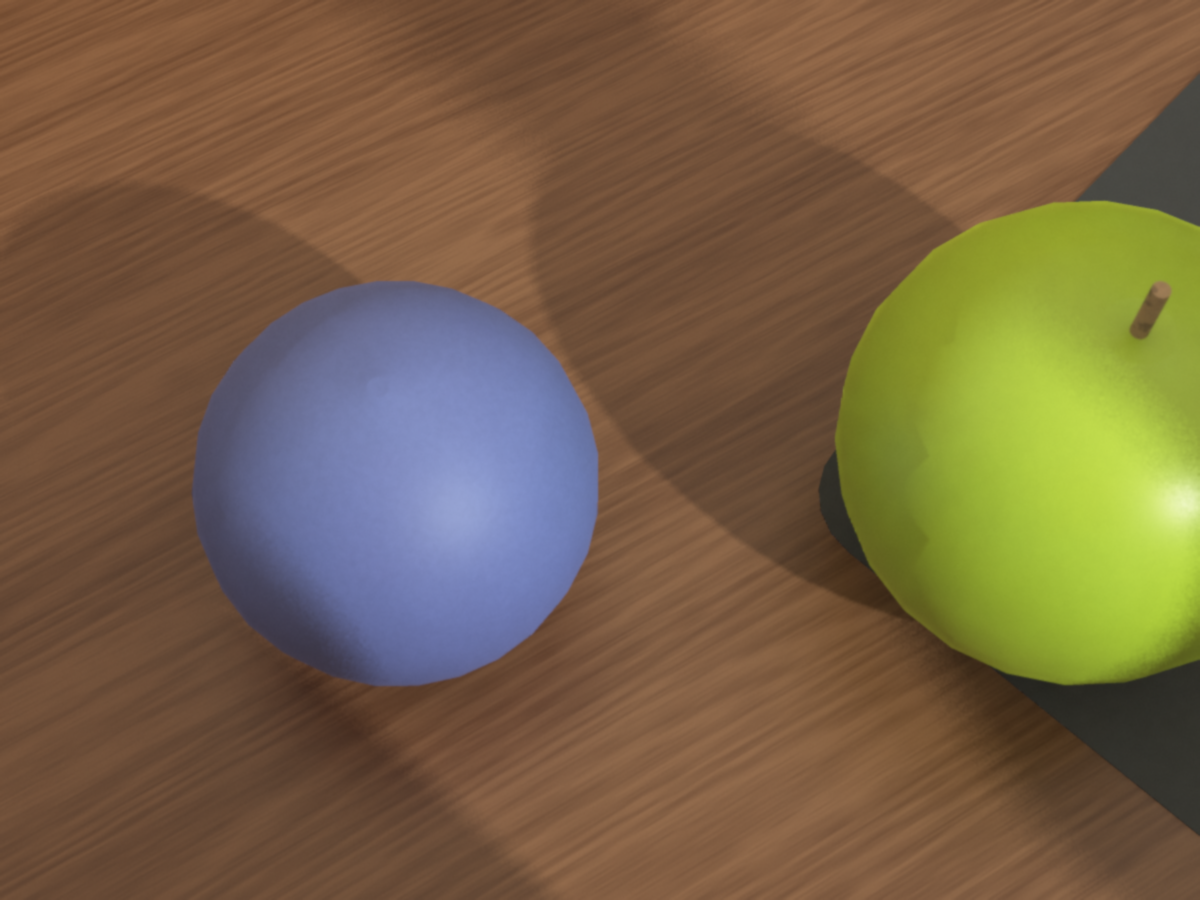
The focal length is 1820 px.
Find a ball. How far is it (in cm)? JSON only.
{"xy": [395, 483], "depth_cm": 23.5}
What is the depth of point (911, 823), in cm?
27.2
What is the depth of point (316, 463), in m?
0.236
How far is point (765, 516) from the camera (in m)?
0.294
